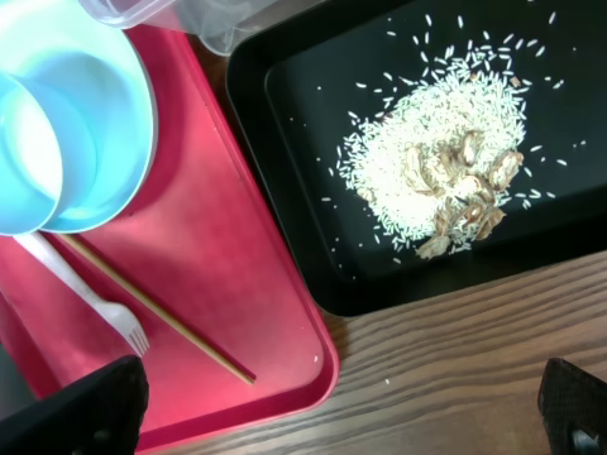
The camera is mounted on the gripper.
How far is the red tray @ (192, 244) from the end effector fingertips (cm)?
26.2
